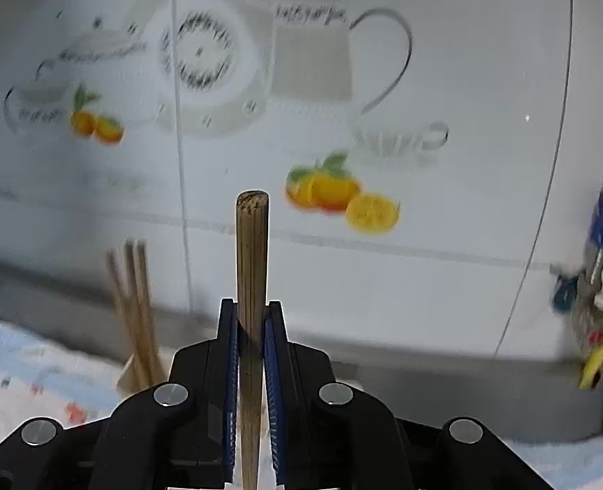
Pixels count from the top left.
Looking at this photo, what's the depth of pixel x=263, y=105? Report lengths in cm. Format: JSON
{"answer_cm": 33.4}

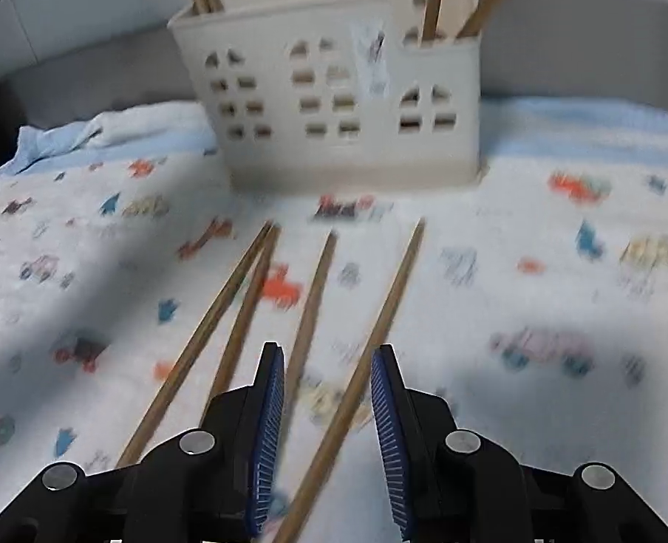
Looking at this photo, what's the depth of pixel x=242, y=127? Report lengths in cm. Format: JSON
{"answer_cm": 30.1}

